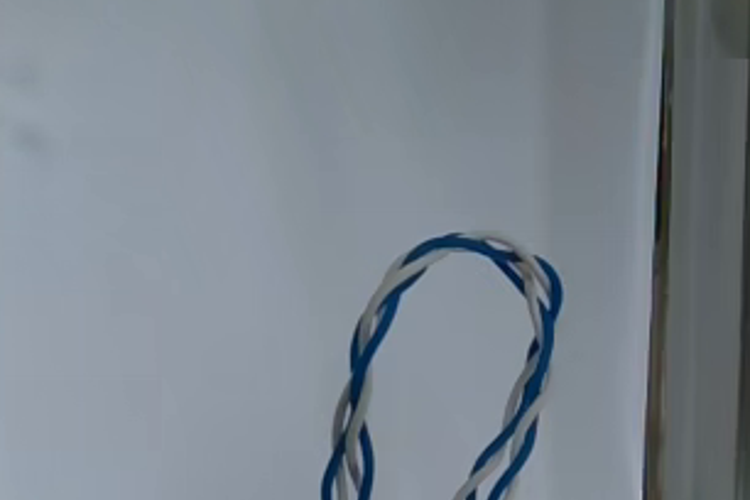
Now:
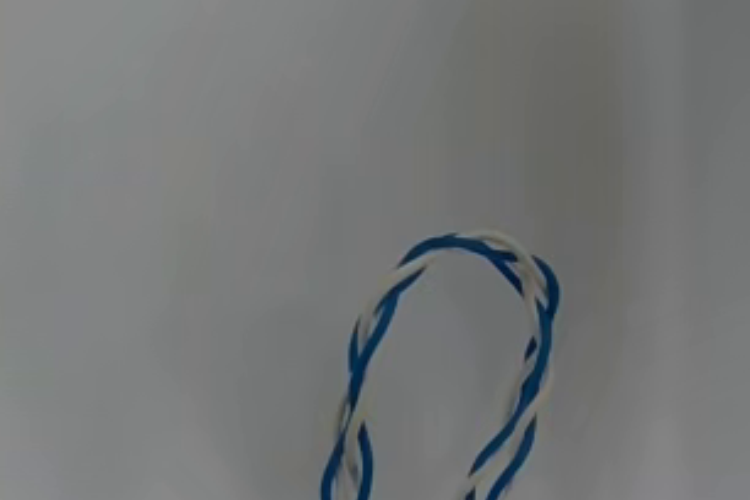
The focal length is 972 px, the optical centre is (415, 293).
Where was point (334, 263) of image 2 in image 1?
[339, 137]
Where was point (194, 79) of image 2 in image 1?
[262, 25]
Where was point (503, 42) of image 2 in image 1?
[442, 9]
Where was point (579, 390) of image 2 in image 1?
[482, 220]
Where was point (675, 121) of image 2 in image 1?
[543, 59]
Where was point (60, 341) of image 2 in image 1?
[177, 177]
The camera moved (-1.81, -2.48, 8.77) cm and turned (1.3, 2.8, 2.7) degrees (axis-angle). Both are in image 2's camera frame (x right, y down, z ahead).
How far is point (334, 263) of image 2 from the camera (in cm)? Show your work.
In image 1: (339, 137)
Lens distortion: small
Corrected for the turn = (339, 137) rotated by (-1.3, -2.8, -2.7) degrees = (285, 164)
Parallax in y = 164 - 263 = -99 px
Pixels from centre = 164 - 293 = -129 px
Depth = (focal length * move down - pixels from centre * move ahead) / parallax = (972 * (-2.48) - (-129) * 8.77) / (-99) = (-2410.56 - (-1131.33)) / (-99) = -1279.23 / (-99) = 12.9 cm
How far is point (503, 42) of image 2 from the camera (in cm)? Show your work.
In image 1: (442, 9)
Lens distortion: small
Corrected for the turn = (442, 9) rotated by (-1.3, -2.8, -2.7) degrees = (382, 33)
Parallax in x = 382 - 503 = -121 px
Pixels from centre = 382 - 415 = -33 px
Depth = (focal length * move right - pixels from centre * move ahead) / parallax = (972 * (-1.81) - (-33) * 8.77) / (-121) = (-1759.32 - (-289.41)) / (-121) = -1469.91 / (-121) = 12.1 cm
